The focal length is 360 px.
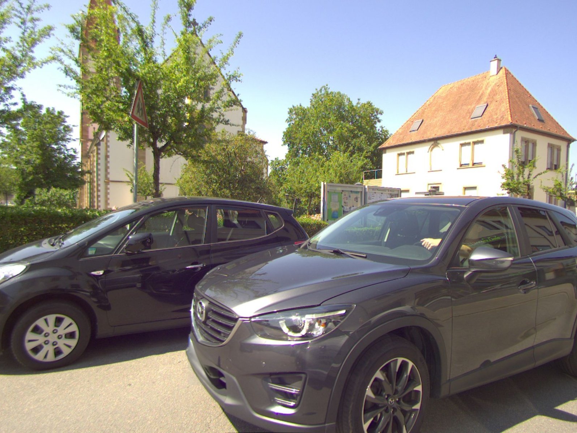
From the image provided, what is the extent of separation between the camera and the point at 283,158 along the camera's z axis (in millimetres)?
59094

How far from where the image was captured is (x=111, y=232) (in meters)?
3.46

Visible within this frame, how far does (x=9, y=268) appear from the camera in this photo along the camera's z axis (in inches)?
119

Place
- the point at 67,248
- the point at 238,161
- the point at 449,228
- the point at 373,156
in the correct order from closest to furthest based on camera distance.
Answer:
1. the point at 67,248
2. the point at 449,228
3. the point at 238,161
4. the point at 373,156

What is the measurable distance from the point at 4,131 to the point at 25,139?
561 centimetres

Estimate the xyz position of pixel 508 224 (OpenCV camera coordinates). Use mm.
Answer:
(2171, 76, 3647)

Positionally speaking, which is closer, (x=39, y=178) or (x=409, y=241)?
(x=409, y=241)

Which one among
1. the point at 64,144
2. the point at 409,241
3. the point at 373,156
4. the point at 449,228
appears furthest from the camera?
the point at 373,156

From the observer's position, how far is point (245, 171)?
1747 cm

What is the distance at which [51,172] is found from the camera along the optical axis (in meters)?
37.0

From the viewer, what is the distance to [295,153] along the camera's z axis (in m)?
55.6

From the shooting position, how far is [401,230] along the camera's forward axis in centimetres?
450

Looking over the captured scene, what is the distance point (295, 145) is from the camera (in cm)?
5720

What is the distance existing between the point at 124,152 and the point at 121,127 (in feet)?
99.3

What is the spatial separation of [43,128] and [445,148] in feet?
127

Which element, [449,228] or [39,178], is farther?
[39,178]

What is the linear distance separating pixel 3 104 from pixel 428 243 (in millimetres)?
7056

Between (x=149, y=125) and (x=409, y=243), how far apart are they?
5368 mm

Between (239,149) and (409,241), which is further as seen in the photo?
(239,149)

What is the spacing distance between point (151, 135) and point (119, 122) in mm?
892

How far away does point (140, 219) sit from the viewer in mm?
3649

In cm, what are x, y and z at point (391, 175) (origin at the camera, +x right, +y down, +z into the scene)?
(1007, -387, 3570)

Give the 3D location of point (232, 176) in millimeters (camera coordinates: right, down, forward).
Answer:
(-2690, -1826, 16904)
